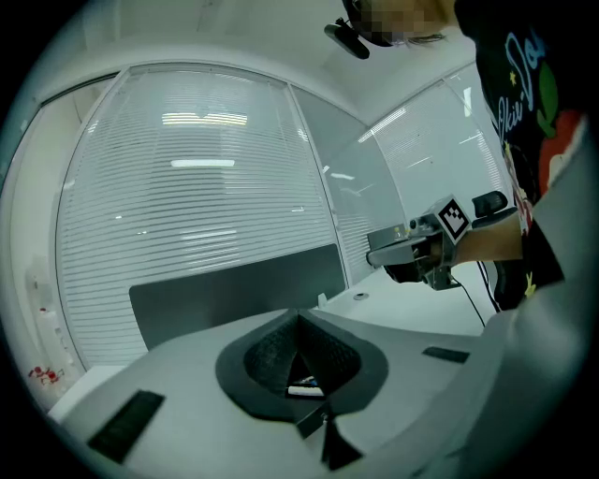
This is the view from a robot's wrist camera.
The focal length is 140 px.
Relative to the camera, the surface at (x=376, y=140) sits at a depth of 145 cm.
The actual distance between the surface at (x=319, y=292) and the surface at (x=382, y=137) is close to 194 cm.
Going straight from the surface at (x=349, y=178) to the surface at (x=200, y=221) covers 91 cm.
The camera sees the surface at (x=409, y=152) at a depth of 119 cm.
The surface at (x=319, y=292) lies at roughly 56 cm from the camera.
